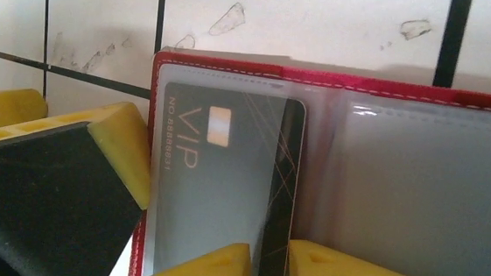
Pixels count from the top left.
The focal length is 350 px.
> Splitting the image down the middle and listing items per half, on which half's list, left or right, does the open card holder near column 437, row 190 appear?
right
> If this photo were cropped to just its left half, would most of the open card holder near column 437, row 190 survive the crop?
no
